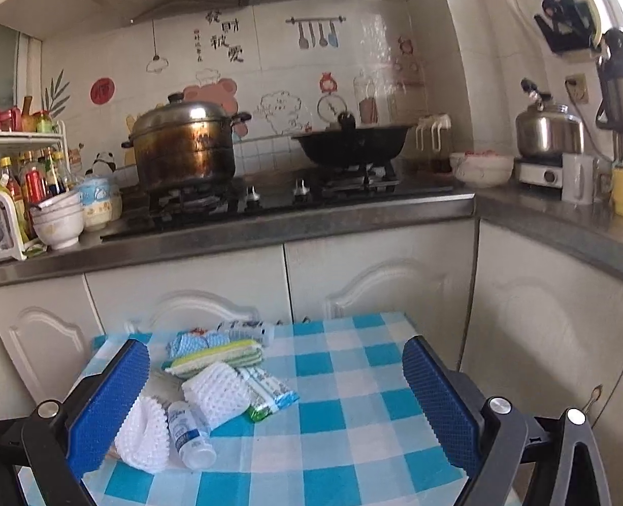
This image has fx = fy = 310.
In terms of distance to the camera, between the small white bottle at (190, 433) and the green-white wrapper at (271, 395) the larger belongs to the green-white wrapper.
Measured from the camera, the point at (313, 114) is 38.8 inches away.
Measured from the camera, the closer of the point at (518, 122) and the point at (128, 111) is the point at (518, 122).
The point at (497, 388) lies at roughly 21.5 inches from the camera.
Relative to the camera, the point at (295, 415) sits at a depth of 14.3 inches.
